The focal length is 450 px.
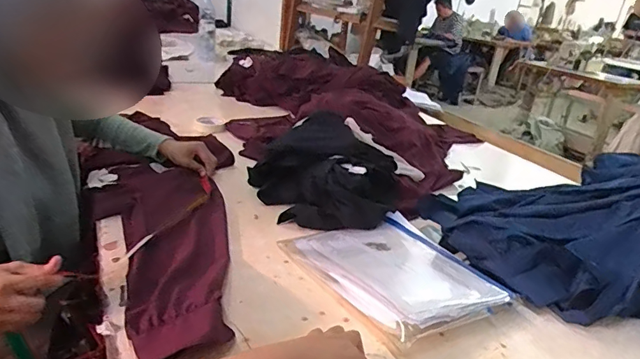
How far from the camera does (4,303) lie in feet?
1.785

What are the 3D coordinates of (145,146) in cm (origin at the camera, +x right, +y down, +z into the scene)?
(-40.3, -7.7, 104.1)

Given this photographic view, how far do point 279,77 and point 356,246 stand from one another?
0.935m

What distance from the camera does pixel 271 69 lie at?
1589mm

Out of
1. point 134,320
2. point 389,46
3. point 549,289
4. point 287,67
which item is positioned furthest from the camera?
point 389,46

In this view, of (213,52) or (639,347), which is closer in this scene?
(639,347)

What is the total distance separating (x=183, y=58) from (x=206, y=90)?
76.8cm

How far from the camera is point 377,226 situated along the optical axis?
86.8 centimetres

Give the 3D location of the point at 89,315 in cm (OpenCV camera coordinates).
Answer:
(-35.0, 20.7, 68.4)

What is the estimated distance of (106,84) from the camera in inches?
74.94

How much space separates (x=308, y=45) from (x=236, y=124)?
5.128ft

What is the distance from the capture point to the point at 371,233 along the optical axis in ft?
2.769

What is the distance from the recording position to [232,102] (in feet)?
5.449

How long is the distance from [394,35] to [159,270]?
1.973 meters

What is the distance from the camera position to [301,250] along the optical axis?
79.1 centimetres

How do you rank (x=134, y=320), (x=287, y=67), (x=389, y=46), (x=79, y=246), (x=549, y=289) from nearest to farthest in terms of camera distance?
(x=134, y=320)
(x=549, y=289)
(x=79, y=246)
(x=287, y=67)
(x=389, y=46)

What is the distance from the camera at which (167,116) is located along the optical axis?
159.5cm

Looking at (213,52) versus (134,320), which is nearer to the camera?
(134,320)

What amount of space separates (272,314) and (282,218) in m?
0.262

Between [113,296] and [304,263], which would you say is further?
[304,263]

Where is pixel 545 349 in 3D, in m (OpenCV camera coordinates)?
(0.312, 0.235, 0.623)

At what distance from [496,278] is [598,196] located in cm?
30.1

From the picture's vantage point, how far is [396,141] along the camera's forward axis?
124.6 centimetres
